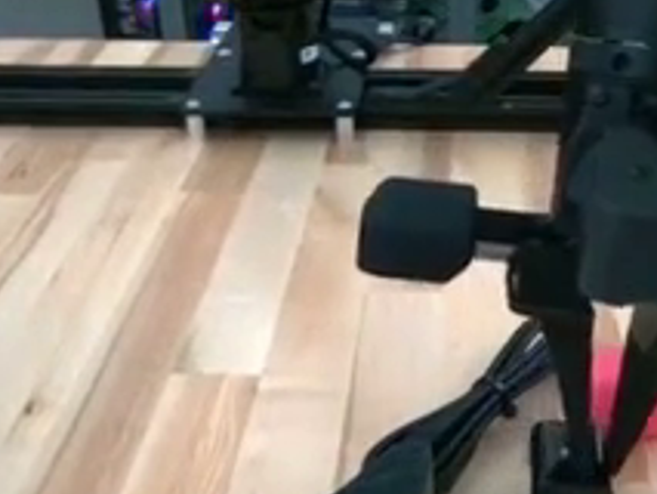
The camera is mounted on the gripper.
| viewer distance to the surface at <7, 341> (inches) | 20.8 |
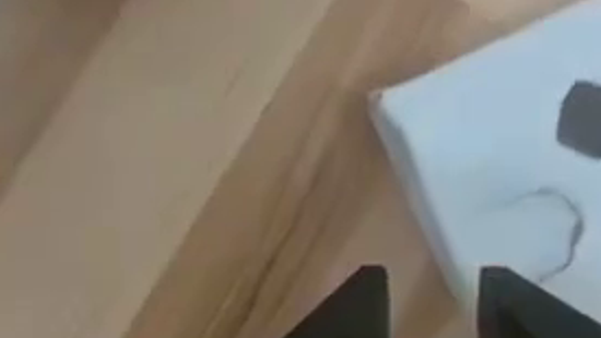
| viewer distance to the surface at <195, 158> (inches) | 5.5 |
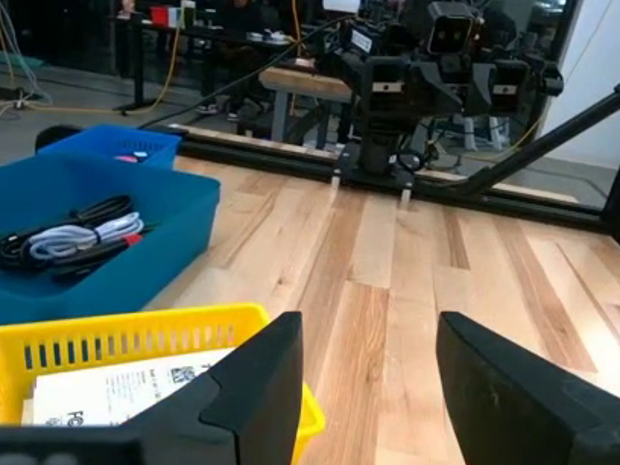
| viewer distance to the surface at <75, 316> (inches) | 11.9 |
